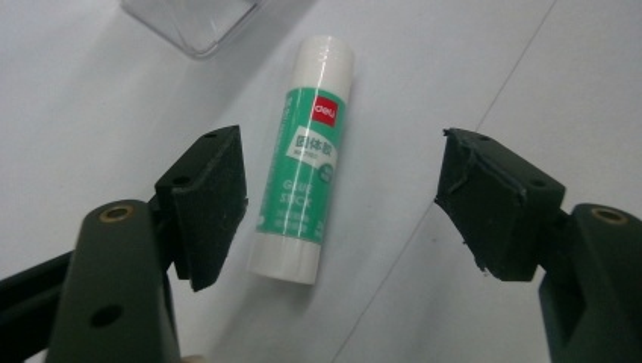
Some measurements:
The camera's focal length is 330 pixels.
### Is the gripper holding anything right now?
No, its jaws are open and not holding anything.

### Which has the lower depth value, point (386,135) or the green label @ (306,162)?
The green label @ (306,162).

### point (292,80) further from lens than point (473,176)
Yes.

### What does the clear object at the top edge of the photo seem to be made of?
It seems to be made of clear plastic.

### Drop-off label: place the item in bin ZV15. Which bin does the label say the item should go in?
Bin ZV15

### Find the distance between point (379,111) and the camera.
15 cm.

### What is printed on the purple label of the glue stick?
The glue stick's label is green, not purple, and it has the words "GLUE STICK" and a red "deli" logo on it.

